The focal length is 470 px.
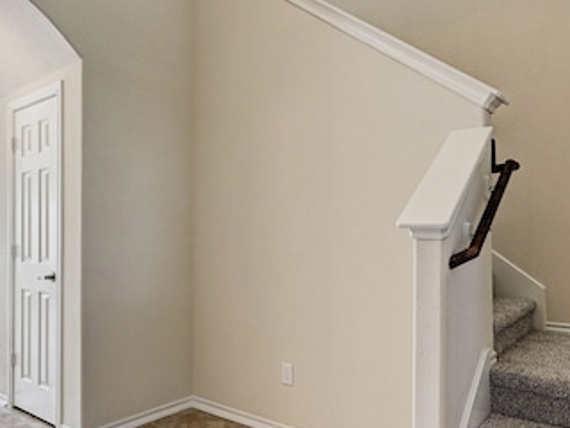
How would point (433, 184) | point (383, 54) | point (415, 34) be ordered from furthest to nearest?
point (415, 34) → point (383, 54) → point (433, 184)

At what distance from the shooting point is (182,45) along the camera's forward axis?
130 inches

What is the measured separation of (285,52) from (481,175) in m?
1.41

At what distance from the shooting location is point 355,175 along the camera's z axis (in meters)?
2.50

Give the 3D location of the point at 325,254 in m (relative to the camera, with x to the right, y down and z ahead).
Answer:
(0.23, 0.23, 2.60)

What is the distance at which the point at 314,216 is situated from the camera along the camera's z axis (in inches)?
104

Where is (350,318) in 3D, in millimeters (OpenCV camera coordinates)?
(351, 558, 2482)

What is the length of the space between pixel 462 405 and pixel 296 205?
139 cm

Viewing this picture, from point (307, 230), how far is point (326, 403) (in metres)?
0.96

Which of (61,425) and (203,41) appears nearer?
(61,425)

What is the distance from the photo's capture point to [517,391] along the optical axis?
1948 millimetres

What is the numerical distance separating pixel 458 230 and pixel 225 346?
186 centimetres

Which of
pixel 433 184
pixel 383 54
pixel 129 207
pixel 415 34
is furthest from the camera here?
pixel 415 34

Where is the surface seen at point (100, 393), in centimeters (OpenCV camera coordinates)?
(-107, 105, 277)

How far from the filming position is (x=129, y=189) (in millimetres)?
2950

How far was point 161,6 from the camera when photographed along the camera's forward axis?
319 cm

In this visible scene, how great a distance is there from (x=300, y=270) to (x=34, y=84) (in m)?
2.09

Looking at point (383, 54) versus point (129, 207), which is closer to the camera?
point (383, 54)

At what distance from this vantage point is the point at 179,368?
3.18 meters

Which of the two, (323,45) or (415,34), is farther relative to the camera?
(415,34)

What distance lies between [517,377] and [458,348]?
44cm

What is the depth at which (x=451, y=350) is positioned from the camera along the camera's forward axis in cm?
166

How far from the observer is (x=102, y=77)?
2843 millimetres
